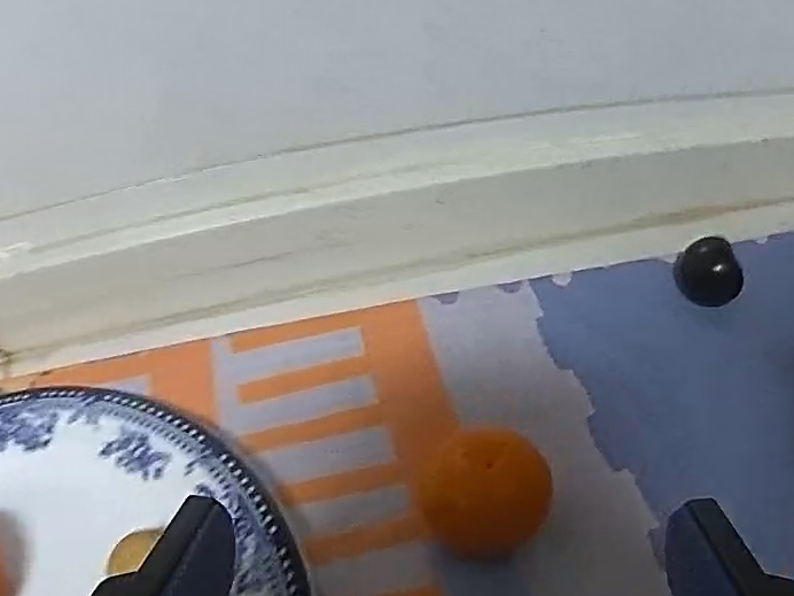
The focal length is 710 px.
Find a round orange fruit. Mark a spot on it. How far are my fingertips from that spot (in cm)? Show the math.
Where the fingertips would meet: pixel (448, 506), depth ≈ 13.1 cm
Round orange fruit: pixel (484, 492), depth ≈ 19.7 cm
Ahead = object depth − fingertip depth = 19.7 − 13.1 = 6.6 cm
Right of the fingertips ≈ 1.0 cm
Down from the fingertips ≈ 1.4 cm
Distance = √(ahead² + right² + down²) = √(6.6² + 1.0² + 1.4²) = 6.8 cm
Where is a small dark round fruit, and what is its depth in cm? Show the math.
Location: (708, 271)
Edges: (693, 241), (722, 306)
Size in pixels = √((722 − 693)² + (306 − 241)²) = 71 px
Actual size ≈ 3.1 cm
Depth = focal length × actual size / size in pixels = 710 × 3.1 / 71 = 31.0 cm
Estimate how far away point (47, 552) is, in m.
0.204
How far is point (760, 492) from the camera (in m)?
0.227
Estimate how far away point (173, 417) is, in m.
0.237
